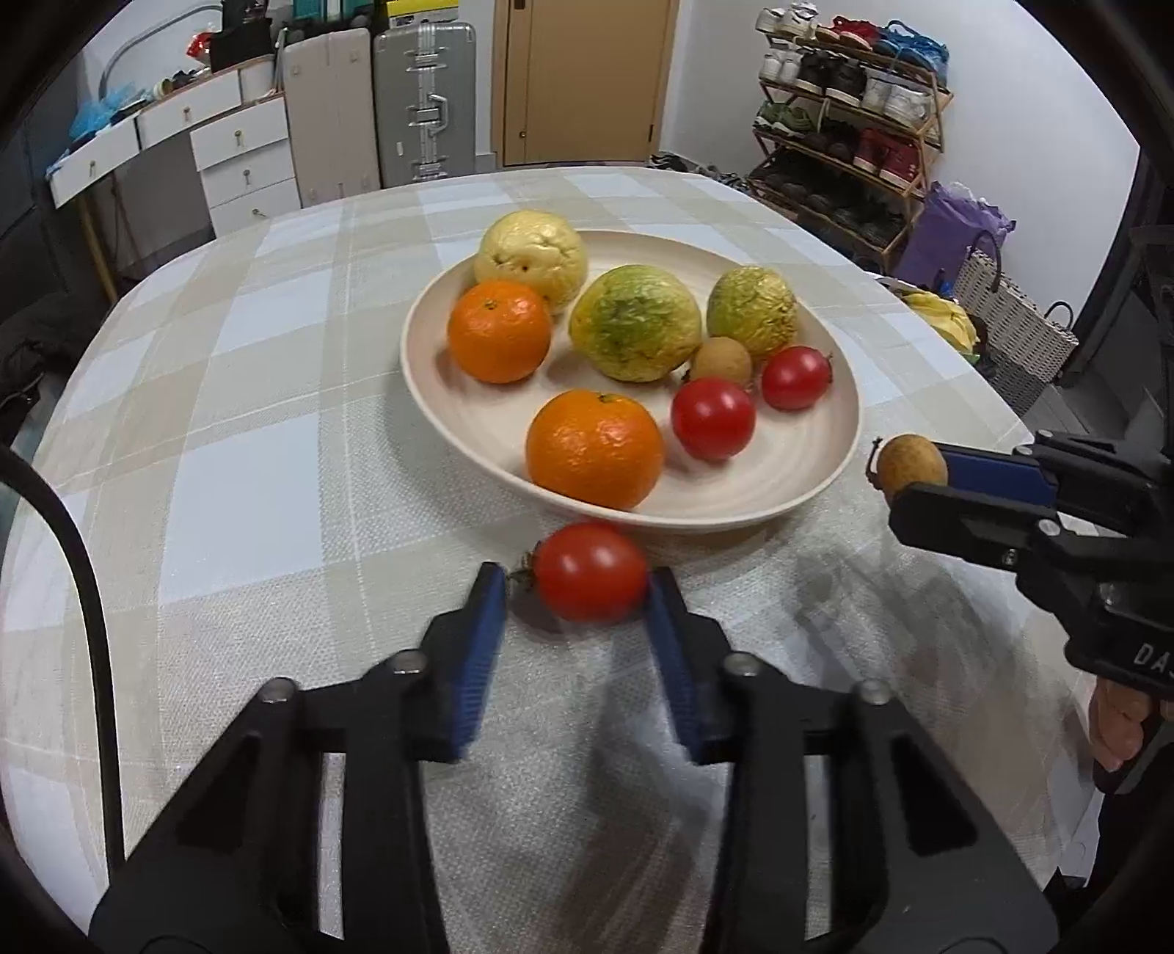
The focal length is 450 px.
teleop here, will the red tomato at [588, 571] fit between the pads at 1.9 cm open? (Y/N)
N
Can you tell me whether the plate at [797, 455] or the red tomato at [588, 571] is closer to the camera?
the red tomato
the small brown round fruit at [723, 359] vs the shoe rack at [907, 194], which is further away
the shoe rack
